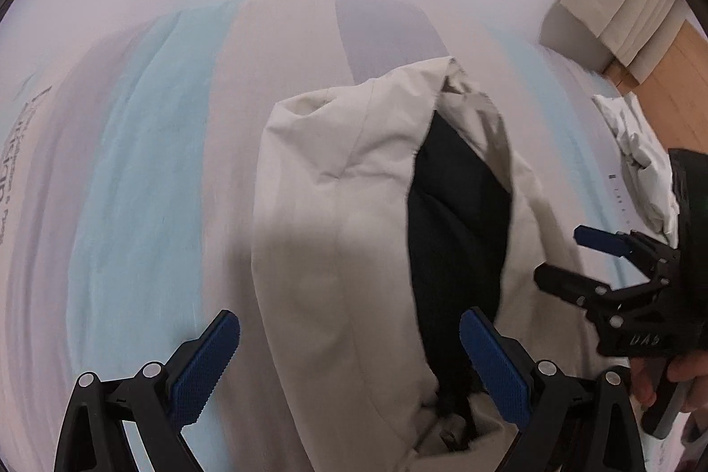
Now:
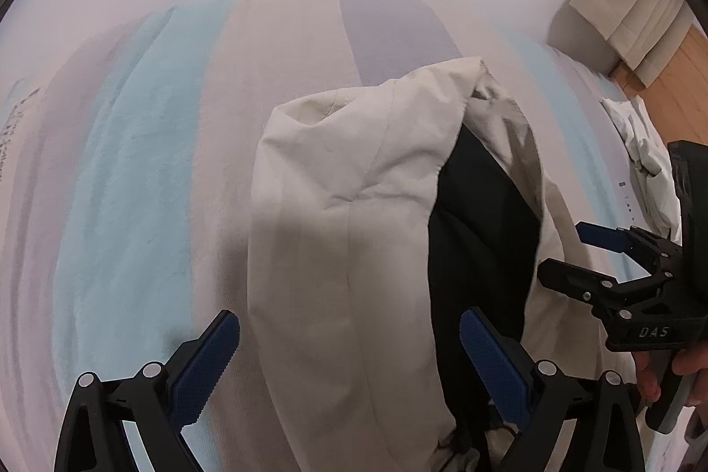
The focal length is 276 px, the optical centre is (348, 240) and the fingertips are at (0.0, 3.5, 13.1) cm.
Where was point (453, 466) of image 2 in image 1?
[438, 429]
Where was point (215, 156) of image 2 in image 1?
[223, 145]
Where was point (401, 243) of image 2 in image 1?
[381, 215]
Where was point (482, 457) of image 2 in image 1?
[468, 424]
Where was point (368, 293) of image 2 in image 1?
[353, 256]
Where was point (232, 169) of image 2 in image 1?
[238, 156]
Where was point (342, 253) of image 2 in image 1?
[330, 222]
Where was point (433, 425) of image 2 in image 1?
[415, 381]
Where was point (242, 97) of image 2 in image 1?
[247, 94]
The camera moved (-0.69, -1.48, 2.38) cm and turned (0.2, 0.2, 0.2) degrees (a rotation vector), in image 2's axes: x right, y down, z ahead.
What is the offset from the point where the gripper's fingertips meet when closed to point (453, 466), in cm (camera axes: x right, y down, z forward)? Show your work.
Same point in image 1: (438, 429)
Lens distortion: too large to triangulate
Estimated depth ≈ 11.2 cm
Right of the camera ≈ 6.2 cm
Down from the camera ≈ 13.3 cm
Offset = (right, down, depth) - fingertips = (6.2, 13.3, 11.2) - (0.0, 3.5, 13.1) = (6.2, 9.8, -1.9) cm
Would the fingertips close on that exact spot? no
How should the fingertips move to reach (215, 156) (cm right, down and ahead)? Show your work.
Same point in image 1: (223, 145)
Lens distortion: significant, but it mostly cancels in the depth
Without the rotation = (223, 145) rotated by (-0.2, -0.2, -0.2) degrees = (222, 146)
Shift in y = 146 - 156 = -10 px
Pixels from centre = 146 - 240 = -94 px
Depth = (focal length · move down - pixels from centre · move ahead) / shift = (276 · (-1.48) - (-94) · 2.38) / (-10) = (-408.48 - (-223.72)) / (-10) = -184.76 / (-10) = 18.5 cm
Right of the camera ≈ -10.1 cm
Down from the camera ≈ -6.3 cm
Offset = (right, down, depth) - fingertips = (-10.1, -6.3, 18.5) - (0.0, 3.5, 13.1) = (-10.1, -9.8, 5.4) cm
Would the fingertips close on that exact spot? no
